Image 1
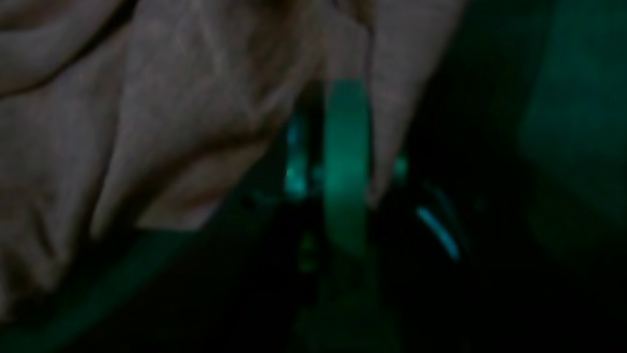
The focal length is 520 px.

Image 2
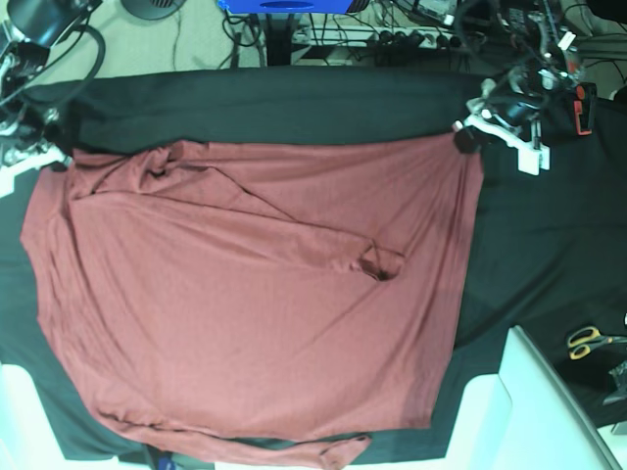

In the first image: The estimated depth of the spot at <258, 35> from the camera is 128 millimeters.
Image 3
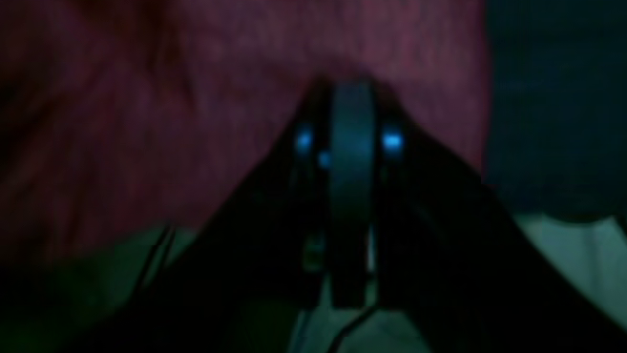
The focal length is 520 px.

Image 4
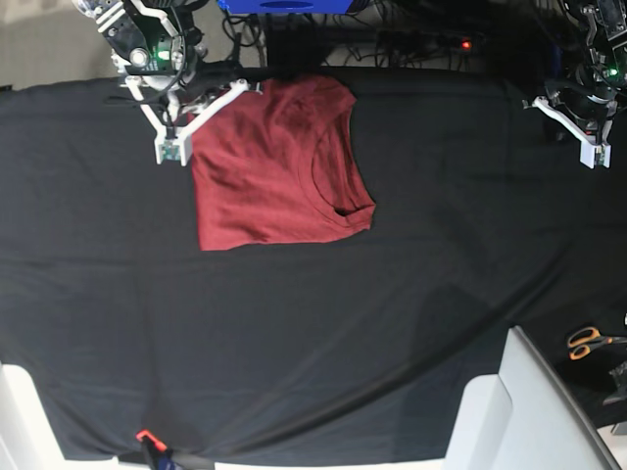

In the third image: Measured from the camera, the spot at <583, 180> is 153 millimeters away.
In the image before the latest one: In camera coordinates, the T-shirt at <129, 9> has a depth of 148 millimeters.
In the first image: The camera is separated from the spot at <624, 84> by 103 millimeters.
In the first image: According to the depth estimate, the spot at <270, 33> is 127 millimeters from the camera.
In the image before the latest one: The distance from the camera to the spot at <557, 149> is 151 millimeters.
